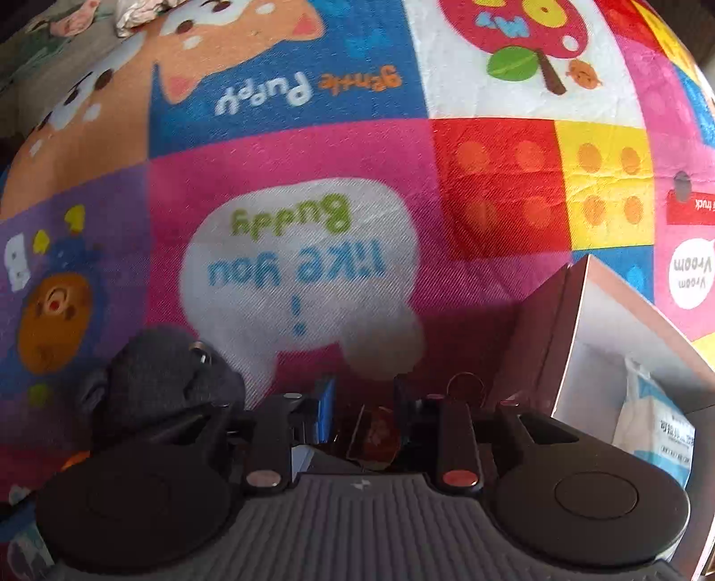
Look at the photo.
The distance from the camera to the point at (358, 172) is 203 millimetres.
Seen from the camera, the point at (473, 126) lies at a depth of 197 millimetres.
Taking depth into account, the point at (473, 126) and the point at (349, 385) are 186 millimetres apart.
The camera's distance to the point at (234, 207) is greater than its distance to the point at (398, 523) by 153 millimetres.
From the lens, the point at (332, 65) is about 187 millimetres away.
Judging by eye, the point at (349, 385) is 176 millimetres from the camera.
The camera is separated from the point at (246, 242) by 199 millimetres.
